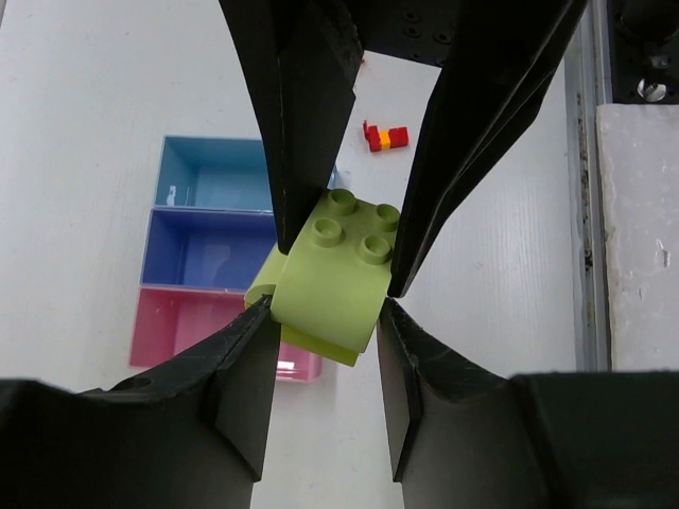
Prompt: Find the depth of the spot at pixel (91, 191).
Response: 471 millimetres.

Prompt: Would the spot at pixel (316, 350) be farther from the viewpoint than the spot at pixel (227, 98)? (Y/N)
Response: N.

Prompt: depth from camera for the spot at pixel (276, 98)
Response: 107 millimetres.

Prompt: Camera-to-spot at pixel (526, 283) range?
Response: 427 millimetres.

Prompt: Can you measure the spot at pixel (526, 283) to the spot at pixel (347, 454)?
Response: 250 millimetres.

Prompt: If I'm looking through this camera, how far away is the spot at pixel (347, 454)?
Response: 406 millimetres.

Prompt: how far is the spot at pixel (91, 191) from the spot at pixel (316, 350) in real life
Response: 447 millimetres.

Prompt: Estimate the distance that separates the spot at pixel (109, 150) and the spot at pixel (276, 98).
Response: 460 millimetres.

